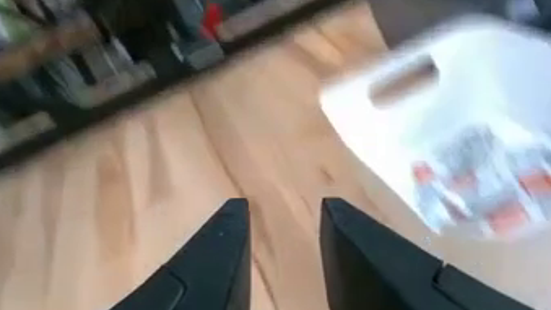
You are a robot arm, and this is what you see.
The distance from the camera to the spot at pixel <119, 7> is 64.0 cm.
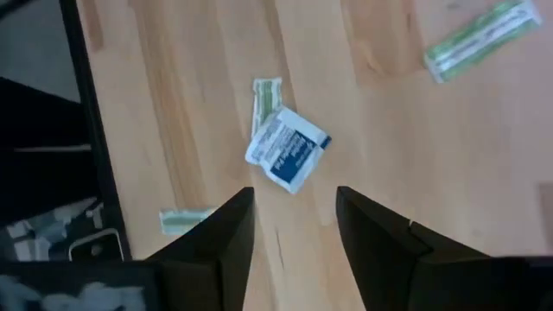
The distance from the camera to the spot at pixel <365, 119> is 18.9 cm.
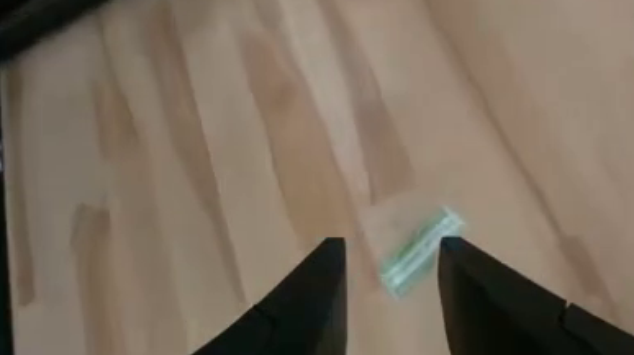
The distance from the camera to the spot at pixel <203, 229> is 37.2 cm.
